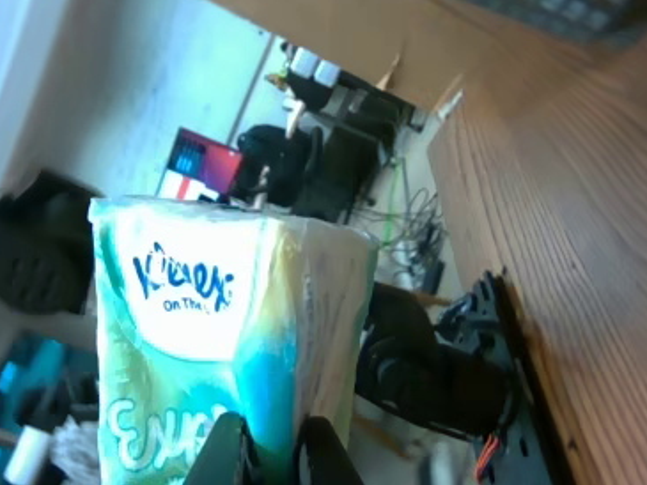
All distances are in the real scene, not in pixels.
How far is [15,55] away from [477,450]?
44.6cm

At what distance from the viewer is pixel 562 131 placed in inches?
24.23

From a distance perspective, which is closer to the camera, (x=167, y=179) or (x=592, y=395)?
(x=592, y=395)

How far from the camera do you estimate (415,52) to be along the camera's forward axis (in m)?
0.924

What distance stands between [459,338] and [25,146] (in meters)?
0.421

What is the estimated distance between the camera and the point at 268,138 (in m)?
3.723

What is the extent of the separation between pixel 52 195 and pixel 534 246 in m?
0.443

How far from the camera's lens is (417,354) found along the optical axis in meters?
0.429

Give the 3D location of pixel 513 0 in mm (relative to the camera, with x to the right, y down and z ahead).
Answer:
(171, -218, 523)

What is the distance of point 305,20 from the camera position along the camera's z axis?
2.952ft

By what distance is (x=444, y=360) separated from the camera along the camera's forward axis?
447 mm

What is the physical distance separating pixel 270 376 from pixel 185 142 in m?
3.740

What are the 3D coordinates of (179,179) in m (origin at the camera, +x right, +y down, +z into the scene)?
(-0.924, -0.404, 3.644)

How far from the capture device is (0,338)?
4683mm

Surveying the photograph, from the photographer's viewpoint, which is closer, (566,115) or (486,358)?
(486,358)

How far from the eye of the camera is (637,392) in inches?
15.76

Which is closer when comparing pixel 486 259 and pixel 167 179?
pixel 486 259

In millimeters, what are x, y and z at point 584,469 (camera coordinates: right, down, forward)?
(183, 161, 416)

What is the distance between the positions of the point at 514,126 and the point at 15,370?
16.146 ft

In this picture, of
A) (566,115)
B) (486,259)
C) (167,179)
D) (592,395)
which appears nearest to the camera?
(592,395)

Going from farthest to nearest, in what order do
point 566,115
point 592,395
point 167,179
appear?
point 167,179 → point 566,115 → point 592,395

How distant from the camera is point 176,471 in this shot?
0.101 metres

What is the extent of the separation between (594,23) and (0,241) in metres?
0.513
